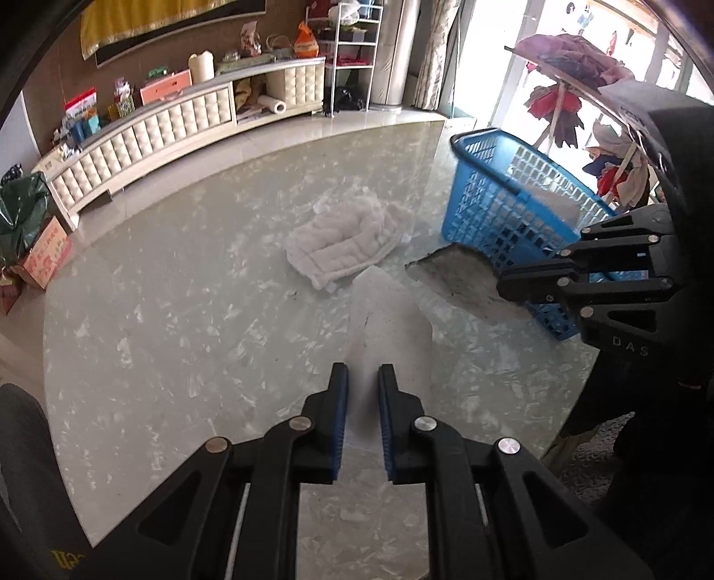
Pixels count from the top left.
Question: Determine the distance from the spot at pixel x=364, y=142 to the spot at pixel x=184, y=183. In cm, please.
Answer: 100.6

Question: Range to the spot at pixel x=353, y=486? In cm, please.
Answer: 18.2

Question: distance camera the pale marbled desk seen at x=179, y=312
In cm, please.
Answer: 24.4

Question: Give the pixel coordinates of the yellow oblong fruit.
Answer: Yellow oblong fruit not visible

